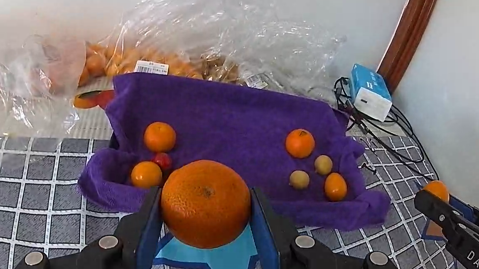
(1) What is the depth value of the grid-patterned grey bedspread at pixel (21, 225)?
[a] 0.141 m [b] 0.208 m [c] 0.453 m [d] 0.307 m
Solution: b
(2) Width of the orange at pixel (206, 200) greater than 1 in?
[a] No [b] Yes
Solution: b
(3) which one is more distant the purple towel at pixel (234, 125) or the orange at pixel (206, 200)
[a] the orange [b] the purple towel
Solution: b
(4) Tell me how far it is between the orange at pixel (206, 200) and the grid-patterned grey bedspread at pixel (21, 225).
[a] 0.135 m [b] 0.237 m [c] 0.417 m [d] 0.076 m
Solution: b
